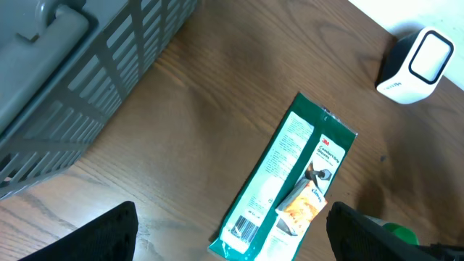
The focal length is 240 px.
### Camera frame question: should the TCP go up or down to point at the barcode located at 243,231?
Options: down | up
down

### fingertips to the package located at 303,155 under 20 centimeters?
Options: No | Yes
No

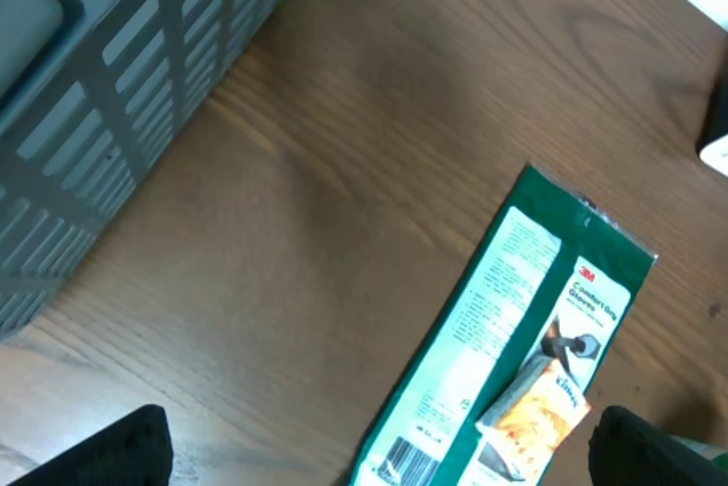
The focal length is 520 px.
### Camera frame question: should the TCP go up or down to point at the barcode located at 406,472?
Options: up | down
down

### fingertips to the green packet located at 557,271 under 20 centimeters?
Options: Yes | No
No

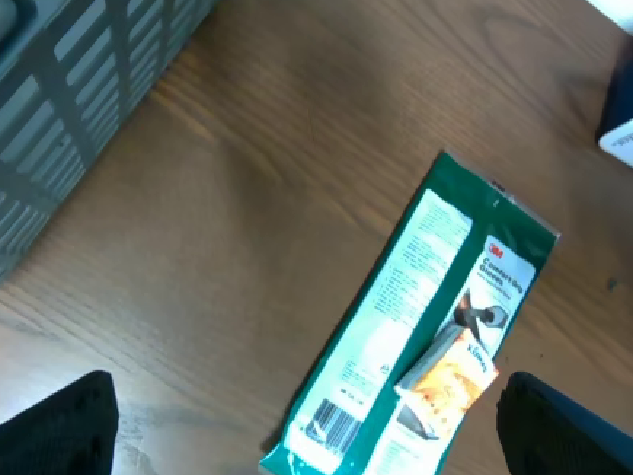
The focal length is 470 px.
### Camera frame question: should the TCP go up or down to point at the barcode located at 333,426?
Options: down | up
down

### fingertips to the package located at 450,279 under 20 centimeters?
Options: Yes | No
No

